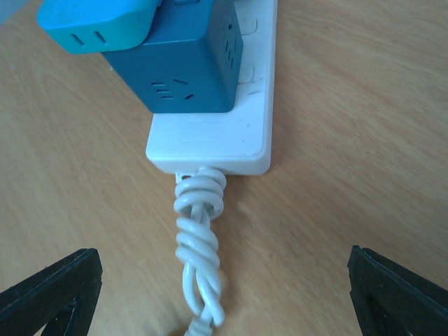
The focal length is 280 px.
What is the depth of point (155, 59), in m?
0.132
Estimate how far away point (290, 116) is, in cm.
19.4
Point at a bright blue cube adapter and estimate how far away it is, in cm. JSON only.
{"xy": [97, 24], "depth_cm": 11.4}
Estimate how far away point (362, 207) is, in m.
0.160
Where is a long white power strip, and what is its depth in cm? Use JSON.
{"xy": [209, 144], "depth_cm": 16.6}
